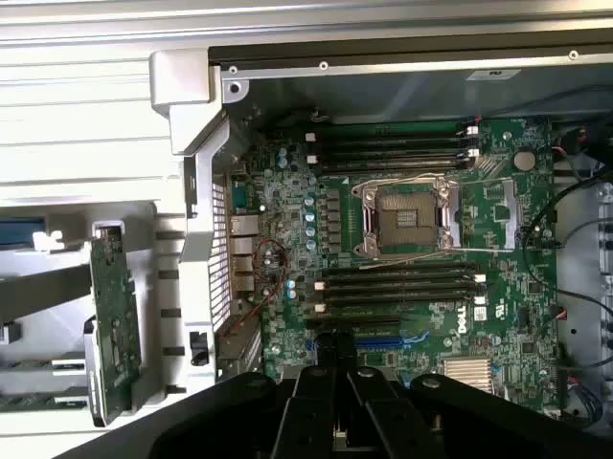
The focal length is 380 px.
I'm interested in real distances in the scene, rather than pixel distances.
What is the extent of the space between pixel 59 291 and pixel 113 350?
6.9 centimetres

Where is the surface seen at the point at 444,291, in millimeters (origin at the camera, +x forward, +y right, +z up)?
(354, 131, -54)

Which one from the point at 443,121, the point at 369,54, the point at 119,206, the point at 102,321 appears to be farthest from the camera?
the point at 119,206

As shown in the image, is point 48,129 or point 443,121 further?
point 48,129

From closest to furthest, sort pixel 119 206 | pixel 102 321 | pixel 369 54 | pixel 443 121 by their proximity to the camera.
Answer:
pixel 369 54 < pixel 102 321 < pixel 443 121 < pixel 119 206

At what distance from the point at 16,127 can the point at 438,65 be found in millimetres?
405

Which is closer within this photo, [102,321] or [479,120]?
[102,321]

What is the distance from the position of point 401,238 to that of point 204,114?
0.218 m

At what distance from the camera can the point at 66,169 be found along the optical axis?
37.8 centimetres

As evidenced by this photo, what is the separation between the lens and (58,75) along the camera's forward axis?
37.6cm

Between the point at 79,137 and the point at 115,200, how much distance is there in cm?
7.3

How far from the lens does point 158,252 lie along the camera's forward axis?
37.8 centimetres

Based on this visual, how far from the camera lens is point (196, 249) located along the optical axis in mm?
214

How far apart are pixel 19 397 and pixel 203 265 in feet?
1.069

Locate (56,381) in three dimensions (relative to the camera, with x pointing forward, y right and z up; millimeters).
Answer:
(377, -253, -149)

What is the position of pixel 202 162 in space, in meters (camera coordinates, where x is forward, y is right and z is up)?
(0.223, -0.061, 0.043)

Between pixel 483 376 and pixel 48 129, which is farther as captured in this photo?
pixel 48 129

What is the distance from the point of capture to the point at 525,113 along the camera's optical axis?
0.340 m

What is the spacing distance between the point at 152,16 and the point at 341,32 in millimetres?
188

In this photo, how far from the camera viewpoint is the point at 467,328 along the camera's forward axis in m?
0.358

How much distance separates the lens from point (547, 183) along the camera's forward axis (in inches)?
13.89

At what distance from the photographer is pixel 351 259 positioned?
35.7 cm

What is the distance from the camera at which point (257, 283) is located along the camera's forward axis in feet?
1.175
